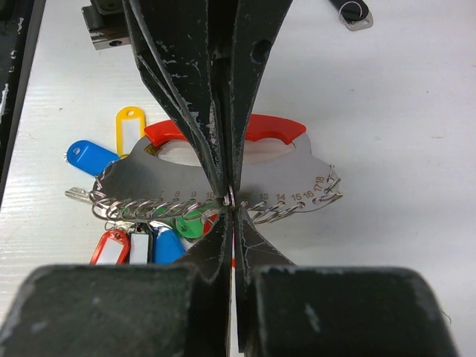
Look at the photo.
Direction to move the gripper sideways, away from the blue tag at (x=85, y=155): right.
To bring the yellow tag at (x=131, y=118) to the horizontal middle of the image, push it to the right.
